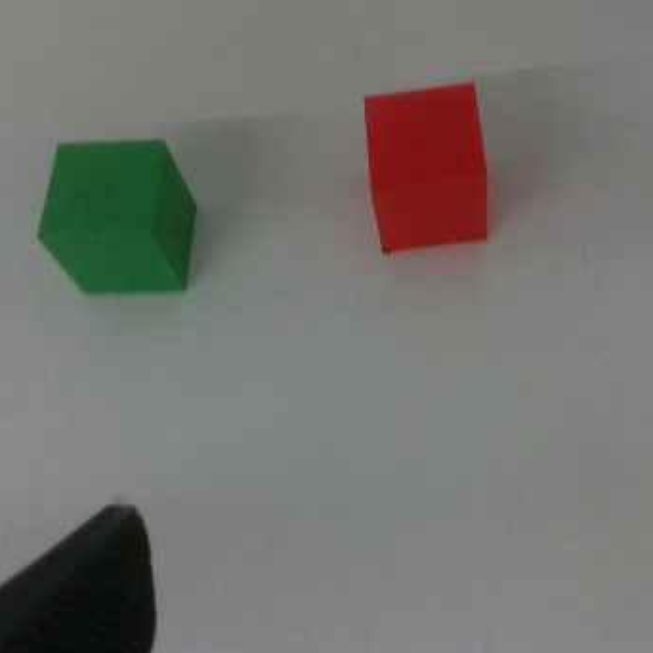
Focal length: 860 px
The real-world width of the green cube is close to 72 millimeters.
